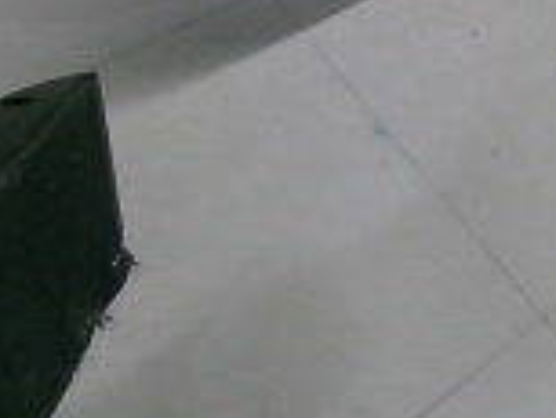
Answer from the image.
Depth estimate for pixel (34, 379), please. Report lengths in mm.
80

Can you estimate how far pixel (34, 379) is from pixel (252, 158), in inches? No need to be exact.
3

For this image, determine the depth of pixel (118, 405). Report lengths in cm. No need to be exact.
13

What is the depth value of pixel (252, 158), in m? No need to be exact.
0.16

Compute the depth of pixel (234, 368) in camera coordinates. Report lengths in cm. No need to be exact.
14

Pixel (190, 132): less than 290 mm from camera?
Yes.

